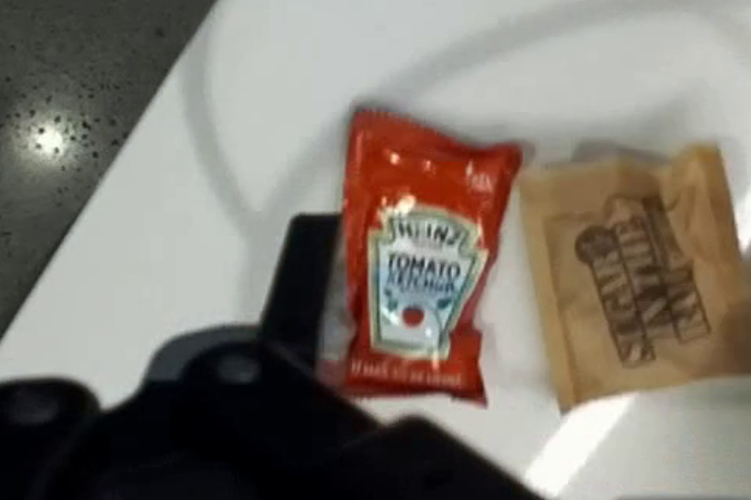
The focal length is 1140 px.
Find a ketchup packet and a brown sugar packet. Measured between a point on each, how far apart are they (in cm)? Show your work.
Ketchup packet: pixel (425, 182), depth ≈ 25.7 cm
Brown sugar packet: pixel (632, 241), depth ≈ 25.1 cm
Gap in the image plane ≈ 4.7 cm
Depth gap = 25.7 − 25.1 = 0.6 cm
Distance = √(gap in the image plane² + depth gap²) = √(4.7² + 0.6²) = 4.7 cm
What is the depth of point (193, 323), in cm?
27.3
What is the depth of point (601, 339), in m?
0.26
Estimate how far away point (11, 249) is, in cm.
119.4
